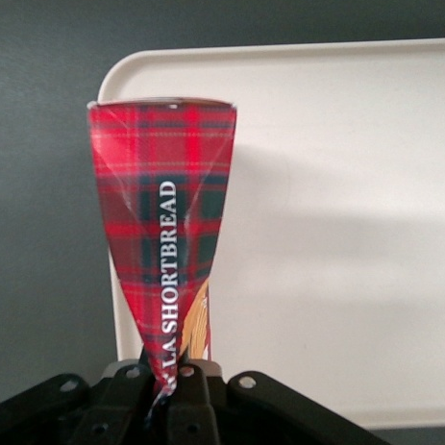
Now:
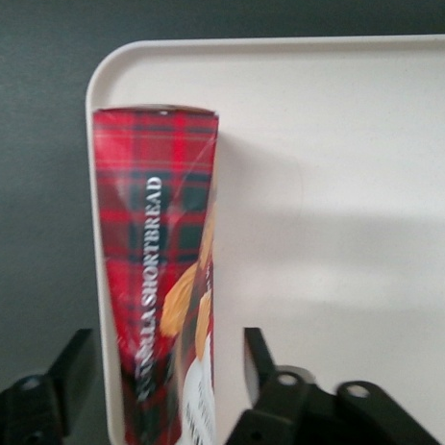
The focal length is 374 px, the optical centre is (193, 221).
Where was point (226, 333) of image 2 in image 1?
[226, 313]
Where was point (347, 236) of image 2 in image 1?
[333, 223]
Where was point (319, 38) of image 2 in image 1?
[304, 46]
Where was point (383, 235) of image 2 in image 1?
[365, 222]
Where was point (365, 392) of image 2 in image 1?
on the gripper
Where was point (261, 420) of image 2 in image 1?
on the gripper
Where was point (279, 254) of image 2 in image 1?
[272, 240]
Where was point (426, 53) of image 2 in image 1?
[400, 57]
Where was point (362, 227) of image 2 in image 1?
[347, 214]
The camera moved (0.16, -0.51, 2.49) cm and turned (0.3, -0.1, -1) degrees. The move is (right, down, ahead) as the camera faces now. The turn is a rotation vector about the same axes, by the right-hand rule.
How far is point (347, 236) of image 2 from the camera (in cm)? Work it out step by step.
Match in image 1: (333, 223)
Lens distortion: small
With the camera's turn undone = (333, 223) rotated by (-0.3, 0.1, 1) degrees = (334, 227)
Parallax in x = 334 − 347 = -13 px
Pixels from centre = 334 − 193 = 141 px
Depth = (focal length × move right − pixels from centre × move ahead) / parallax = (374 × 0.16 − 141 × 2.49) / (-13) = (59.84 − 351.09) / (-13) = -291.25 / (-13) = 22.4 cm
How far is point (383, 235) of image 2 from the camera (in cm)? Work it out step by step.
Match in image 1: (365, 222)
Lens distortion: small
With the camera's turn undone = (365, 222) rotated by (-0.3, 0.1, 1) degrees = (366, 227)
Parallax in x = 366 − 383 = -17 px
Pixels from centre = 366 − 193 = 173 px
Depth = (focal length × move right − pixels from centre × move ahead) / parallax = (374 × 0.16 − 173 × 2.49) / (-17) = (59.84 − 430.77) / (-17) = -370.93 / (-17) = 21.8 cm
